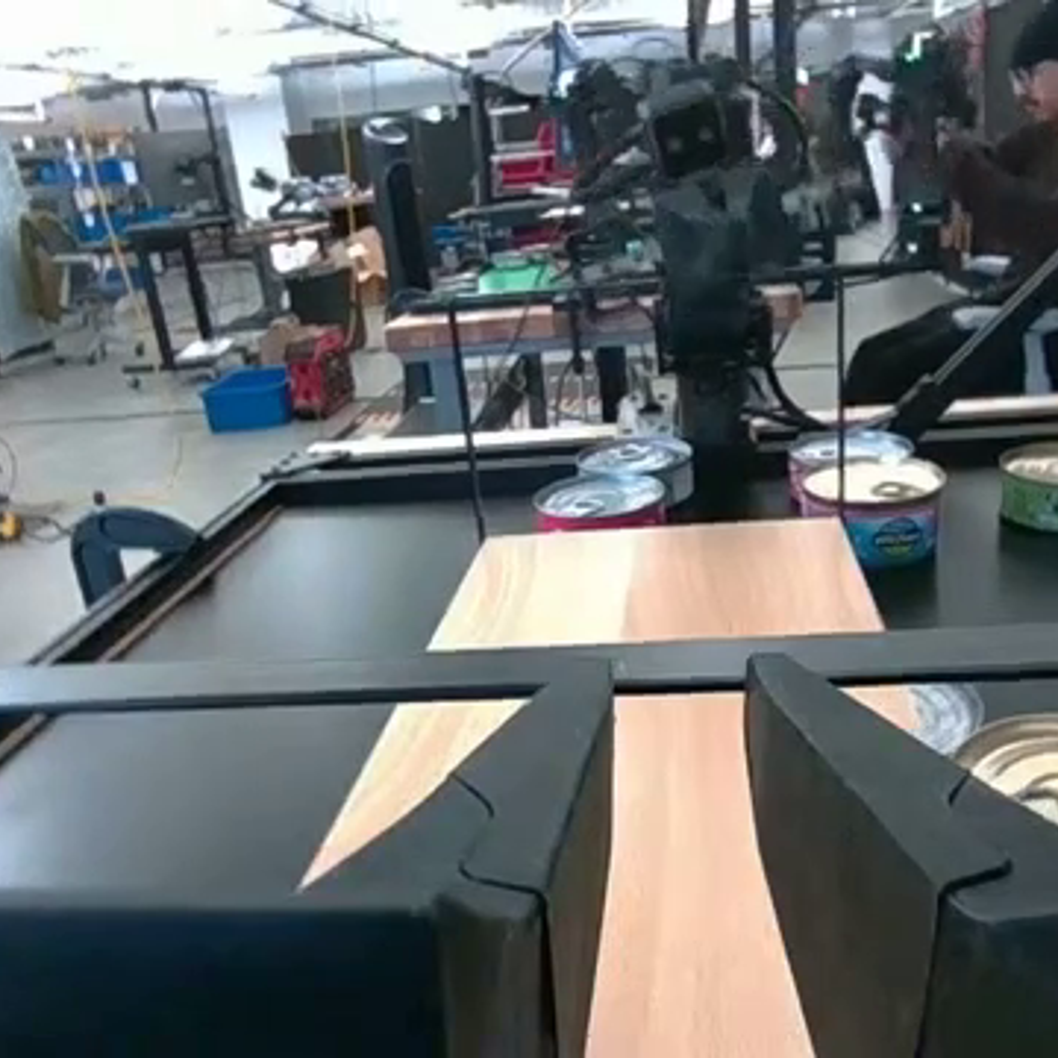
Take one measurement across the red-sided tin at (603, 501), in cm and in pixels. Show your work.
Actual size ≈ 8.8 cm
Edge pixels: (535, 506), (667, 497)
Size in the image = √((667 - 535)² + (506 - 497)²) = 132 px
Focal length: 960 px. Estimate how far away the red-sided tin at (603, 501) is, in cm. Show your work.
Depth = focal length · actual size / size in the image = 960 · 8.8 / 132 = 64.0 cm
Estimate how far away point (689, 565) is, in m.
0.48
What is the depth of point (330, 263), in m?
4.06
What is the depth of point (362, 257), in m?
4.22
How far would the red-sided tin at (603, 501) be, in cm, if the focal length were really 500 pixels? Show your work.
Depth = focal length · actual size / size in the image = 500 · 8.8 / 132 = 33.3 cm
